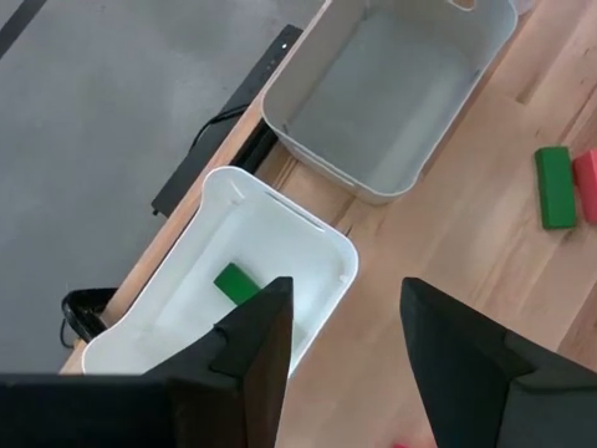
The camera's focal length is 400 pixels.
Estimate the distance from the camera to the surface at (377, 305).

Looks like 35.6 cm.

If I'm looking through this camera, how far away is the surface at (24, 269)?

It's 128.5 cm away.

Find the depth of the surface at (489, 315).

Close to 34.5 cm.

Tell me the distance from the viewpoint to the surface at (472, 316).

8.0 cm.

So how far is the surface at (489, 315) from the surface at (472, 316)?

About 30.3 cm apart.

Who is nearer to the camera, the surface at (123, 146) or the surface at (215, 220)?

The surface at (215, 220) is nearer the lens.

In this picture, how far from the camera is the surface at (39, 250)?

Approximately 129.0 cm.

